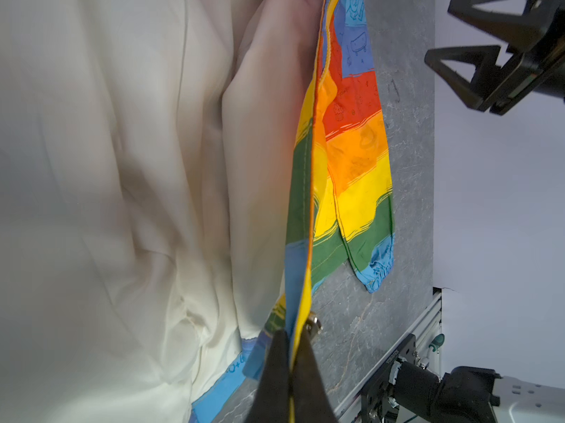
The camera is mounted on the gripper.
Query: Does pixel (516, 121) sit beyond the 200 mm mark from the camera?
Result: yes
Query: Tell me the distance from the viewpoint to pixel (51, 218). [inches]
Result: approximately 4.6 in
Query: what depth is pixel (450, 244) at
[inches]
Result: approximately 23.3 in
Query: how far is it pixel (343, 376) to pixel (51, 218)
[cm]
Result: approximately 14.5 cm
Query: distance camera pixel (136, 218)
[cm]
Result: approximately 14.0 cm
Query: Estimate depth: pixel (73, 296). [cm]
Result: approximately 12.5 cm
